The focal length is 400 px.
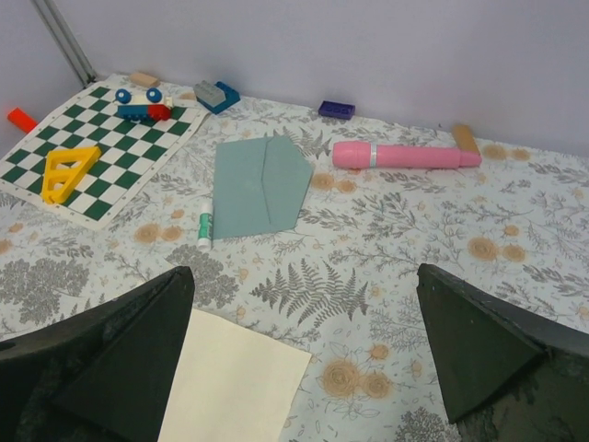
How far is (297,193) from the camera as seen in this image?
0.641 meters

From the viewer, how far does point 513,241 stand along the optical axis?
0.541 meters

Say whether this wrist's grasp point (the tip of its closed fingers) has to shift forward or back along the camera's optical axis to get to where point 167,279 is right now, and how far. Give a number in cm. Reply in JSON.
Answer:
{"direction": "back", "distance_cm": 2.0}

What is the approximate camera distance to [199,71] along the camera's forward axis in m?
0.837

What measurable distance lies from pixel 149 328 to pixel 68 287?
55.2cm

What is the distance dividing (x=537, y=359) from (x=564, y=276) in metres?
0.530

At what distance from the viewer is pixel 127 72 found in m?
0.930

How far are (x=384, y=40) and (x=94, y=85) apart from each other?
664mm

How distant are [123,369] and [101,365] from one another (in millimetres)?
11

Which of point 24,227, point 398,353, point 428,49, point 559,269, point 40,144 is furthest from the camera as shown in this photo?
point 40,144

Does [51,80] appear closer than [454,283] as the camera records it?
No

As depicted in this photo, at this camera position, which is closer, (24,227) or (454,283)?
(454,283)

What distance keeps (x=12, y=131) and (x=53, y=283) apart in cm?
46.8

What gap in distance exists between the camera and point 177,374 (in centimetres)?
48.0

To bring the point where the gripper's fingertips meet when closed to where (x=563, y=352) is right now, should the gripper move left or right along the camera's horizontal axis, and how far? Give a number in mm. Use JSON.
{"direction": "right", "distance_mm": 42}

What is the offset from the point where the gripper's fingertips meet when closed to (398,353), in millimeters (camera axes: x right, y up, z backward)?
(119, -137, -318)

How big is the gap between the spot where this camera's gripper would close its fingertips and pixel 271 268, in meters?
0.414

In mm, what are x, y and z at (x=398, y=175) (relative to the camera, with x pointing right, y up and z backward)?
(170, 74, -642)

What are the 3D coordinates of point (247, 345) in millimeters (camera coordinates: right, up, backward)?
(-58, -154, -492)

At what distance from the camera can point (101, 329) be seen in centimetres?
8.8

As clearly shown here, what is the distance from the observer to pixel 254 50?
0.740m

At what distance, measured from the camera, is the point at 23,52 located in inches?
33.21

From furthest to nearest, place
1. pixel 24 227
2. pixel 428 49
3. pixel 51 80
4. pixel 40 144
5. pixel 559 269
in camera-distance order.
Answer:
1. pixel 51 80
2. pixel 40 144
3. pixel 24 227
4. pixel 428 49
5. pixel 559 269

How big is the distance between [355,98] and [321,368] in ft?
1.598

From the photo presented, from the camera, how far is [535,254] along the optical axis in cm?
52.5

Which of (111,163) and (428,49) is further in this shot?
(111,163)

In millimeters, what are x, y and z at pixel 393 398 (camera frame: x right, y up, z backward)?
(110, -197, -436)
